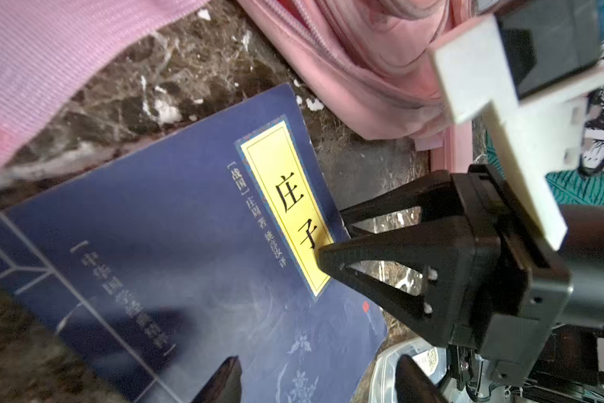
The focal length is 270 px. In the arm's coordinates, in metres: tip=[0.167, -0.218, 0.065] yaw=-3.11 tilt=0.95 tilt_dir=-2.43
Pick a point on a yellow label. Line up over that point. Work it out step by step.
Yellow label: pixel (269, 150)
Where the gripper would land: (240, 339)
Error right in the picture ≈ 0.013 m
Error up in the picture ≈ 0.086 m
Picture right, in the arm's axes = (cos(yaw), sin(yaw)) = (cos(-3.11), sin(-3.11)) = (-1.000, -0.032)
Picture up, in the arm's axes = (-sin(yaw), cos(yaw)) = (0.032, -1.000)
Move = error right × picture right + error up × picture up = 0.013 × (-1.000, -0.032) + 0.086 × (0.032, -1.000) = (-0.010, -0.086) m
Target = tip + move = (0.167, -0.218) + (-0.010, -0.086) = (0.157, -0.304) m
Length of the move = √((-0.010)² + (-0.086)²) = 0.087 m
Already lined up (within 0.02 m)? 0.087 ≥ 0.02, so no
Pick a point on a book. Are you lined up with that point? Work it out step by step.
Book: pixel (158, 259)
Where the gripper would land: (240, 339)
Error right in the picture ≈ -0.036 m
Error up in the picture ≈ 0.036 m
Picture right, in the arm's axes = (cos(yaw), sin(yaw)) = (cos(-3.11), sin(-3.11)) = (-1.000, -0.032)
Picture up, in the arm's axes = (-sin(yaw), cos(yaw)) = (0.032, -1.000)
Move = error right × picture right + error up × picture up = -0.036 × (-1.000, -0.032) + 0.036 × (0.032, -1.000) = (0.037, -0.035) m
Target = tip + move = (0.167, -0.218) + (0.037, -0.035) = (0.204, -0.253) m
Length of the move = √(0.037² + (-0.035)²) = 0.051 m
Lined up (within 0.02 m)? 0.051 ≥ 0.02, so no
